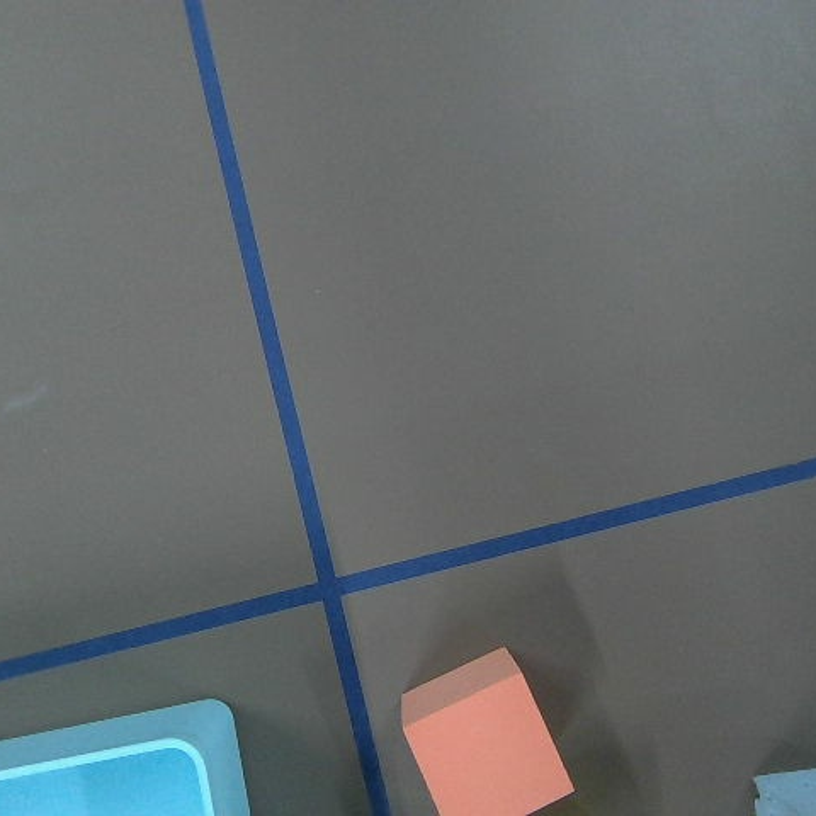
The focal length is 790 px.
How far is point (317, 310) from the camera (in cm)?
45.0
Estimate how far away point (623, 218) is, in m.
0.46
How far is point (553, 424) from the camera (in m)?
0.45
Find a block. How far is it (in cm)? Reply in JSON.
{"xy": [478, 738], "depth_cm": 37.3}
